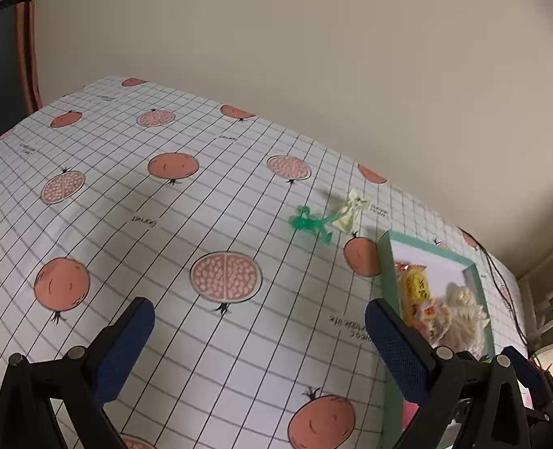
Q1. Does the camera see the surface at [445, 341] from a shorter distance than the surface at [75, 285]? True or false?
A1. False

Q2. Which of these is closer to the viewer: the surface at [165, 52] or the surface at [58, 196]?
A2. It looks like the surface at [58, 196] is nearer.

Q3. Q: distance between the surface at [58, 196] and the surface at [404, 197]?
A3. Best guess: 57.1 centimetres.

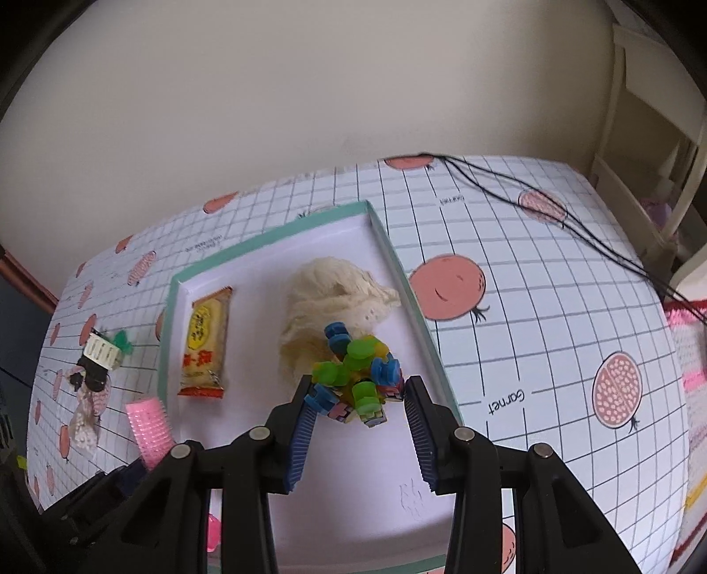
Q4. Does the camera see the surface at [251, 272] from a shorter distance than the surface at [354, 320]? True or false?
A4. False

Q5. Which of these is closer to the viewer: the surface at [496, 479] or the surface at [355, 510]?
A5. It looks like the surface at [496, 479] is nearer.

Q6. Q: distance between the surface at [355, 510] and the surface at [264, 364]?
A6. Best guess: 13.1 centimetres.

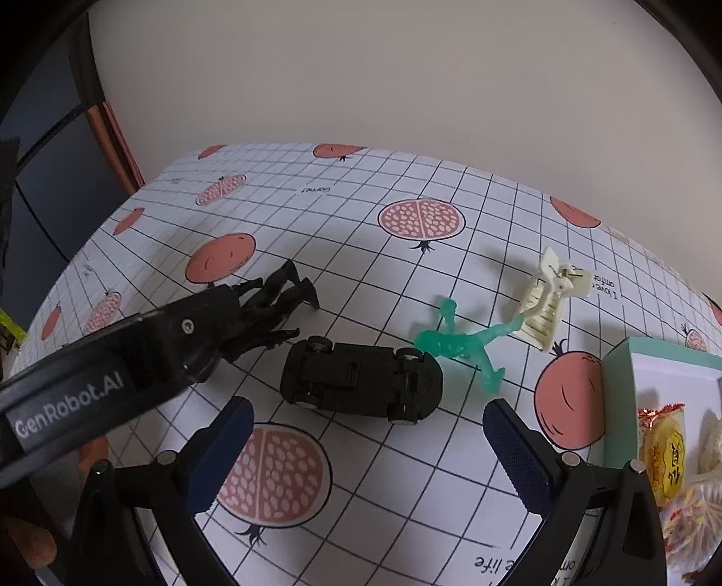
Q7. Does the camera see the surface at [559, 121] from a shorter distance than the surface at [284, 382]? True or false?
A7. False

Q8. Which of these is closer to the viewer: the surface at [249, 444] or the surface at [297, 97]?
A8. It looks like the surface at [249, 444] is nearer.

Q9. Q: distance between the surface at [476, 476] and the surface at [284, 382]?
A9. Best guess: 10.3 centimetres.

